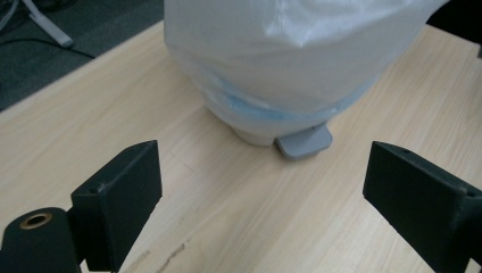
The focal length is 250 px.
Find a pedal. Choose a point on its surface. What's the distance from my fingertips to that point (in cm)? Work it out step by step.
Where the fingertips would meet: pixel (262, 153), depth ≈ 11.4 cm
Pedal: pixel (304, 140), depth ≈ 30.9 cm
Forward = object depth - fingertip depth = 30.9 - 11.4 = 19.5 cm
Right of the fingertips ≈ 6.9 cm
Down from the fingertips ≈ -0.3 cm
Straight-line distance = √(forward² + right² + down²) = √(19.5² + 6.9² + (-0.3)²) = 20.7 cm
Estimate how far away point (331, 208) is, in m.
0.296
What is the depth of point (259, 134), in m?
0.295
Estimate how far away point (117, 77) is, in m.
0.400
